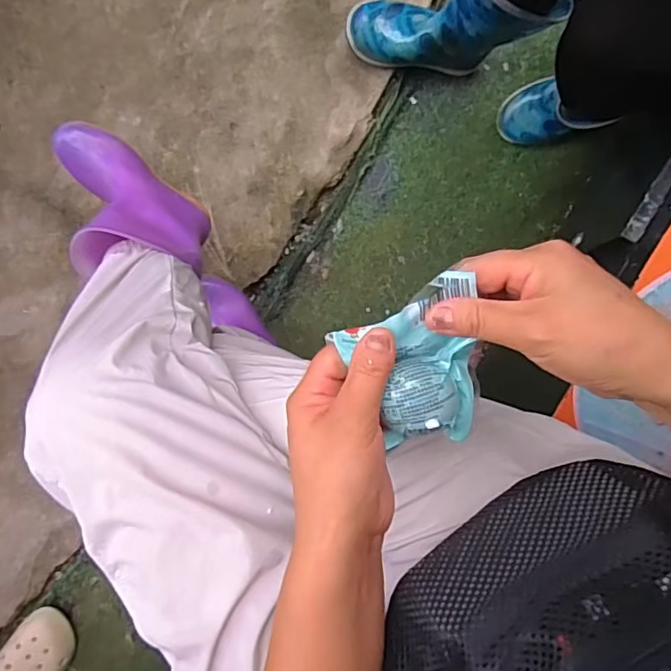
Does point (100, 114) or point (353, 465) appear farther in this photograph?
point (100, 114)

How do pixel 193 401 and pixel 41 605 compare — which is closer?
pixel 193 401

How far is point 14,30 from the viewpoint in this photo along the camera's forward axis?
3.287 ft

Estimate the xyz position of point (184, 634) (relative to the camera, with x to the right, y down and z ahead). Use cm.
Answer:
(-10.4, 20.6, 37.6)

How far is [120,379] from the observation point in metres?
0.390

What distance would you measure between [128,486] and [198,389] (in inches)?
3.36

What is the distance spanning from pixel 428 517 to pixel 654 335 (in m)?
0.206

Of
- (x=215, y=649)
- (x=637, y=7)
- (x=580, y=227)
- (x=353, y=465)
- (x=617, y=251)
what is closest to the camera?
(x=353, y=465)

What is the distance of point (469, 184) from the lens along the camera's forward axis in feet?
3.167

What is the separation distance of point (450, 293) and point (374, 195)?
724mm

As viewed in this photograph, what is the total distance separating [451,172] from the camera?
3.173 feet

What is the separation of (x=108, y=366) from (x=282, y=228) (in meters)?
0.600

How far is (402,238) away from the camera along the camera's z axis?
0.987 metres

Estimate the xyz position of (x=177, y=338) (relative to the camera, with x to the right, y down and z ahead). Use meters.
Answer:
(-0.130, 0.002, 0.451)

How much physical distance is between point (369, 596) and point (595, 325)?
0.586ft

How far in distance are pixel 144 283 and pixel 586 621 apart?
424 mm

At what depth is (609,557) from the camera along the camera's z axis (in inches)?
10.72

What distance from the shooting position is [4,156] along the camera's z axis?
101.6cm

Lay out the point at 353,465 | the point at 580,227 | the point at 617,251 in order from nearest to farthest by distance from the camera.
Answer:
the point at 353,465 → the point at 617,251 → the point at 580,227

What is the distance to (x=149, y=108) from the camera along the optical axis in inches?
38.54

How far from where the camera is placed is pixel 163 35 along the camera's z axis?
3.149 ft

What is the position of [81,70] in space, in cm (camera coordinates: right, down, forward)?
(-45.6, -47.6, 98.4)

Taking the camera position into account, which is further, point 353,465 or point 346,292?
point 346,292
